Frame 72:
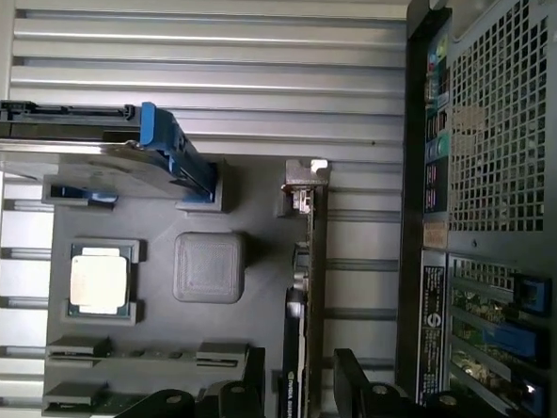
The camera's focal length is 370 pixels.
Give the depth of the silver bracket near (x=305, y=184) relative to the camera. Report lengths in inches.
7 in.
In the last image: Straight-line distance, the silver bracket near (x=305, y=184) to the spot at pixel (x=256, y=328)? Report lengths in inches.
6 in.
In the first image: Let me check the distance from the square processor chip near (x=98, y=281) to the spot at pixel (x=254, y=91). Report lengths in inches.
8 in.
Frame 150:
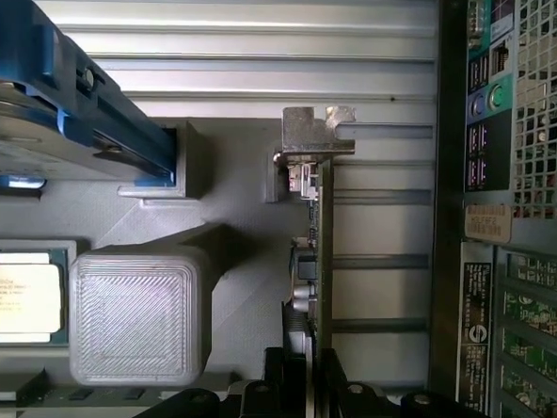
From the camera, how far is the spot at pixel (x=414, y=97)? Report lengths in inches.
9 in.
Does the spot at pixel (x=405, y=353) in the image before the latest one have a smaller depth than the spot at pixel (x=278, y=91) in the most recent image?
Nope.
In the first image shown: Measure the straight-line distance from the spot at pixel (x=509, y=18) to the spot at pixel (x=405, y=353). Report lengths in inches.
9 in.
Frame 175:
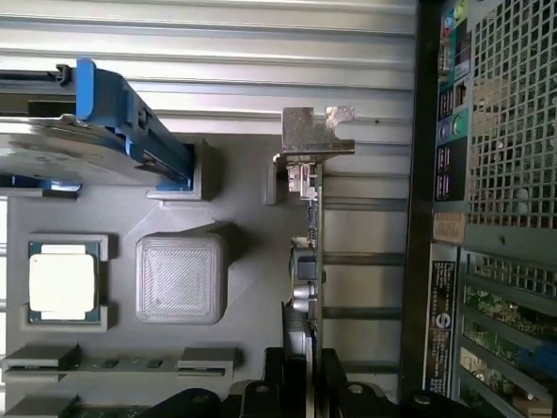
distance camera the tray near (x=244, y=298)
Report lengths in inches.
10 in.
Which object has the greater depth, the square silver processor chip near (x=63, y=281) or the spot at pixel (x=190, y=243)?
The square silver processor chip near (x=63, y=281).
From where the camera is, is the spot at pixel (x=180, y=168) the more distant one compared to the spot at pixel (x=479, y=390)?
Nope.
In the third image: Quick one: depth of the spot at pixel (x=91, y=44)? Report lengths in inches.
10 in.
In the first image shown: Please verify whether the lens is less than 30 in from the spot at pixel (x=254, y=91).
Yep.
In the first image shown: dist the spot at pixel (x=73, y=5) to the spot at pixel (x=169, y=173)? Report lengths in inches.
9 in.
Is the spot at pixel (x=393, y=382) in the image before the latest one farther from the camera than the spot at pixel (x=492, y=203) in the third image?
Yep.
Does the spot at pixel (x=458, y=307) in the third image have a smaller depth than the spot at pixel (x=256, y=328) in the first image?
Yep.
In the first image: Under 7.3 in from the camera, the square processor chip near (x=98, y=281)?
Nope.
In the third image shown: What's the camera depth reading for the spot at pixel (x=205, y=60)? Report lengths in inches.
10 in.
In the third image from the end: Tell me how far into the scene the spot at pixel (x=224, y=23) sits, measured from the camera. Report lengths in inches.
12 in.
